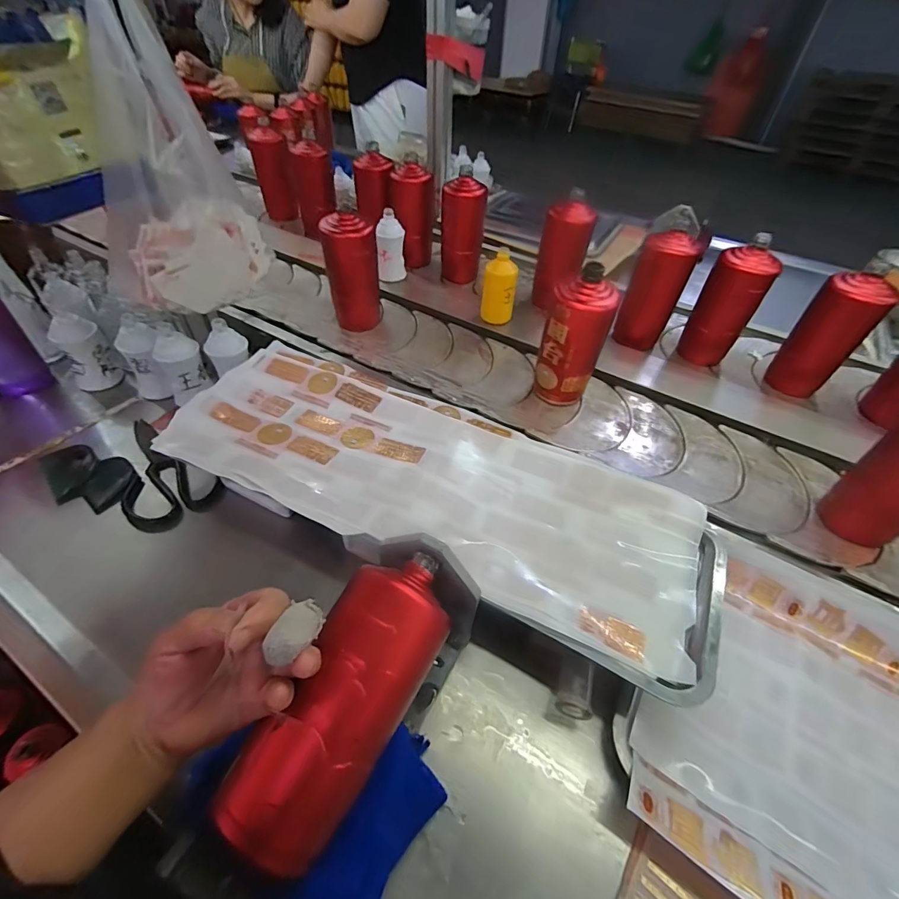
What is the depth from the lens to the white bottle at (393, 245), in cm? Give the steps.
Opposite edges: (389, 208), (392, 283)
Real size parallel to the image plane ≈ 14.4 cm
Size in the image = √((392 − 389)² + (283 − 208)²) = 75 px
Focal length ≈ 430 px
Depth = focal length × real size ÷ size in the image = 430 × 14.4 ÷ 75 = 82.6 cm
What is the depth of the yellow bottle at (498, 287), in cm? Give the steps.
Opposite edges: (504, 248), (494, 325)
Real size parallel to the image plane ≈ 13.4 cm
Size in the image = √((504 − 494)² + (325 − 248)²) = 78 px
Depth = focal length × real size ÷ size in the image = 430 × 13.4 ÷ 78 = 73.9 cm
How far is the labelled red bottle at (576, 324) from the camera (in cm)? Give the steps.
Opposite edges: (600, 263), (543, 401)
Real size parallel to the image plane ≈ 20.4 cm
Size in the image = √((600 − 543)² + (401 − 263)²) = 149 px
Depth = focal length × real size ÷ size in the image = 430 × 20.4 ÷ 149 = 58.9 cm
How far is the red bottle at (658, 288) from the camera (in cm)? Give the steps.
Opposite edges: (691, 208), (622, 346)
Real size parallel to the image plane ≈ 25.3 cm
Size in the image = √((691 − 622)² + (346 − 208)²) = 154 px
Depth = focal length × real size ÷ size in the image = 430 × 25.3 ÷ 154 = 70.6 cm
